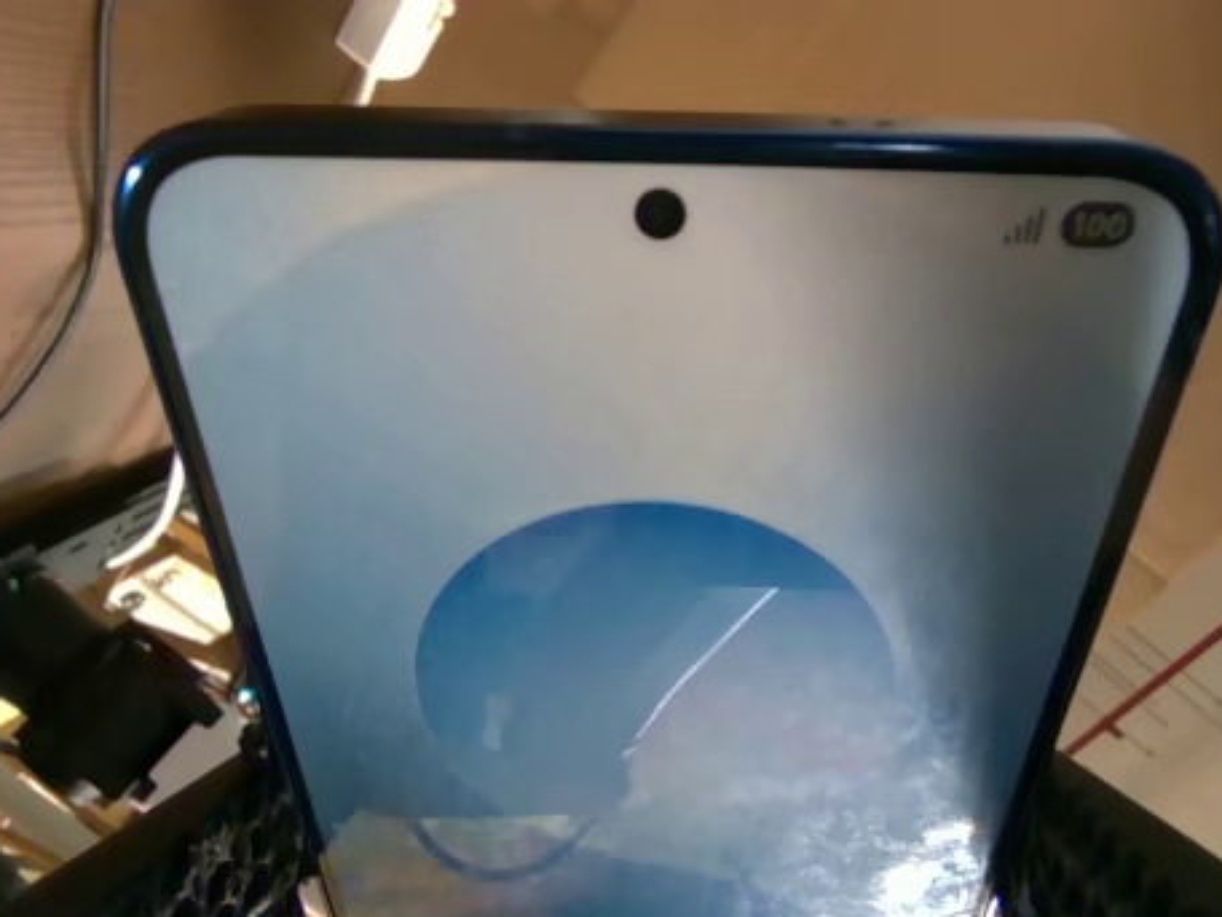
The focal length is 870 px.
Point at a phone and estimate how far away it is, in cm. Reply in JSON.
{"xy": [673, 400], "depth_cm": 6.9}
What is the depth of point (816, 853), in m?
0.094
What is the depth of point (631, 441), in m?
0.070
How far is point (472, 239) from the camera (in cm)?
6.3
